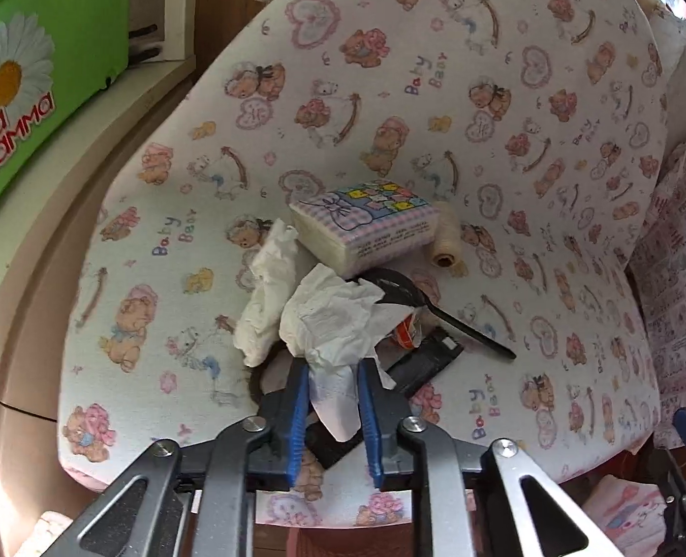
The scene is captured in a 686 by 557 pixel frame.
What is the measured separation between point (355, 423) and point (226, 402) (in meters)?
0.061

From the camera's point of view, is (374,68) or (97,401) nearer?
(97,401)

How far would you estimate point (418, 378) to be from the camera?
0.486ft

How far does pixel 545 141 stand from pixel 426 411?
0.238 metres

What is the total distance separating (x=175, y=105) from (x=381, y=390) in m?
0.398

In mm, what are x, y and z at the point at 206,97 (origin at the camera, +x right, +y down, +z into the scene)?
(-78, -107, 140)

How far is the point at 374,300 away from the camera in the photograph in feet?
0.431

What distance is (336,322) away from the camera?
0.118m

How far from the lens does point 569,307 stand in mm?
221

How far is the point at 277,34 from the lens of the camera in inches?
4.82

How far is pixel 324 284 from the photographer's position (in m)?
0.129

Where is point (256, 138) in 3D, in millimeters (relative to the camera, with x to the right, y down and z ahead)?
(-60, -99, 190)

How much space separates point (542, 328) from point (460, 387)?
0.101 metres

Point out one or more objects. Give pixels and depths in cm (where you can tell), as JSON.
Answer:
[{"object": "black spoon", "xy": [432, 309], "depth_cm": 17.9}, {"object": "patterned box", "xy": [368, 228], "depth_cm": 15.1}, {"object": "thread spool", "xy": [444, 250]}, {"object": "teddy-print cover", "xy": [432, 123], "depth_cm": 19.7}]

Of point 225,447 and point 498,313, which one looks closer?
point 225,447

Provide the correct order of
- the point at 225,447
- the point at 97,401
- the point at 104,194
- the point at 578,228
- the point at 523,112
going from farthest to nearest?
the point at 578,228 > the point at 104,194 > the point at 523,112 > the point at 97,401 > the point at 225,447

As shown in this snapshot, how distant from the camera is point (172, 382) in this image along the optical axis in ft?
0.398

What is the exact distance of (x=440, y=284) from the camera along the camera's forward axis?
19.4cm
